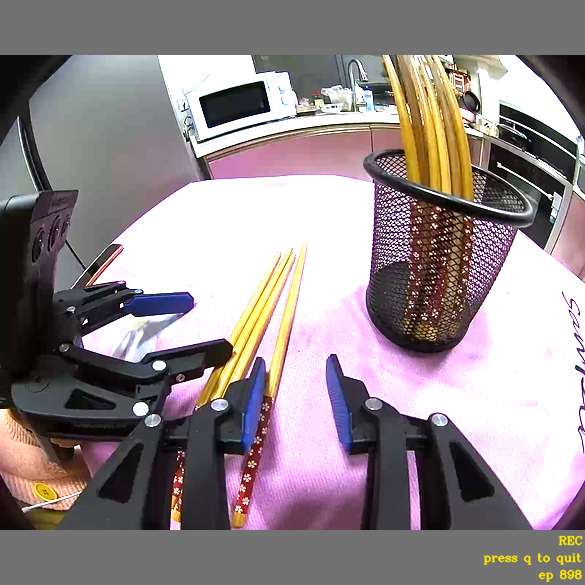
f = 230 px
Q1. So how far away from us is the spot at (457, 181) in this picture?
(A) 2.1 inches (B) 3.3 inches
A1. B

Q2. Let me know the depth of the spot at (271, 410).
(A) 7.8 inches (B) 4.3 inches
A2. B

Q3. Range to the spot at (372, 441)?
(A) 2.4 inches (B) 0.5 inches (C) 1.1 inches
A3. A

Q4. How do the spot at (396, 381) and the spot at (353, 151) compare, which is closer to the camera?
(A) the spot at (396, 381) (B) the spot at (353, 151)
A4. A

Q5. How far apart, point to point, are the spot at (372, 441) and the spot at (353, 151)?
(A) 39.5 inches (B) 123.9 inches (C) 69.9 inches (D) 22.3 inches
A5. A

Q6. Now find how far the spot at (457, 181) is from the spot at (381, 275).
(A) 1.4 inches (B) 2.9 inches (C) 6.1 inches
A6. B

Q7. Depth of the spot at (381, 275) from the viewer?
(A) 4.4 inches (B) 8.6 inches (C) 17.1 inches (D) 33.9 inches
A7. A

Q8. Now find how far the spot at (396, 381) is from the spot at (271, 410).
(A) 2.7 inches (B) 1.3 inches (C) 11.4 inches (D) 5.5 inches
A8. A

